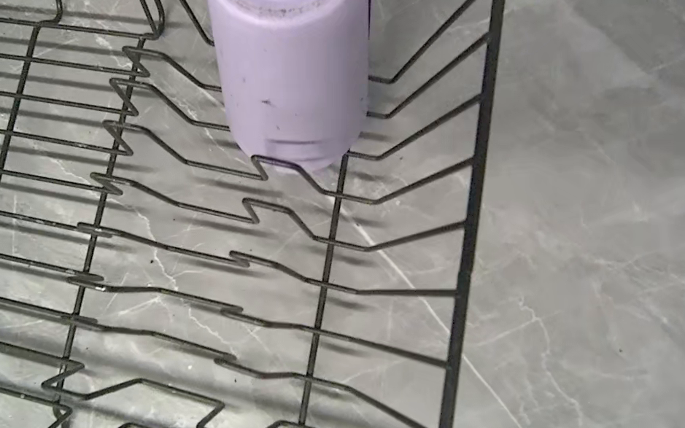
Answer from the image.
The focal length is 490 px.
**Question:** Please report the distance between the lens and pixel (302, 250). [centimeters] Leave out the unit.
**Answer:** 31.3

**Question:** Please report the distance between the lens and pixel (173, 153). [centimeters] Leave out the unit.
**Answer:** 32.2

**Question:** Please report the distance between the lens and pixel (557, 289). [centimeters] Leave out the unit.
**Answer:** 31.4

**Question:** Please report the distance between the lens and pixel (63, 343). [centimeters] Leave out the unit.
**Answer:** 29.7

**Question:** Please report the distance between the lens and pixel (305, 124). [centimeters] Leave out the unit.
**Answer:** 22.0

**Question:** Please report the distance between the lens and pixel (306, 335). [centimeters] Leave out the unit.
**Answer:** 30.3

